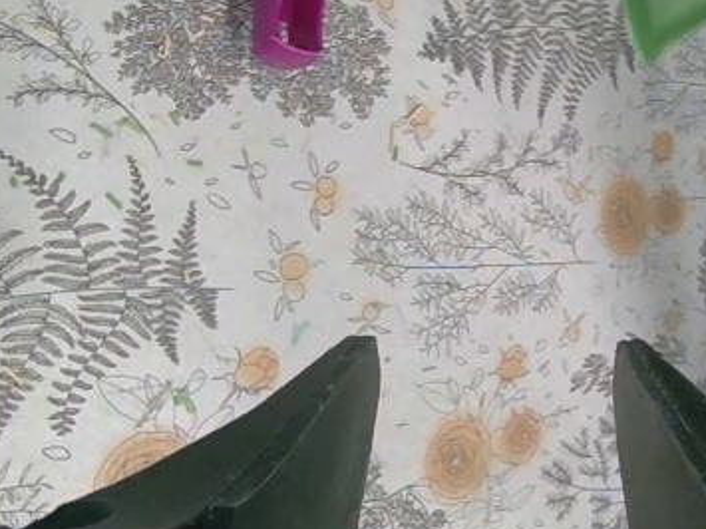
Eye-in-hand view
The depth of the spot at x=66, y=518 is 79 mm.
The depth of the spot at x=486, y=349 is 419 mm.
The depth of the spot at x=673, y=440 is 94 mm.
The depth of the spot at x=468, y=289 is 412 mm.
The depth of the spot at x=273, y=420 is 107 mm.
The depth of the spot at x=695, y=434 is 93 mm.
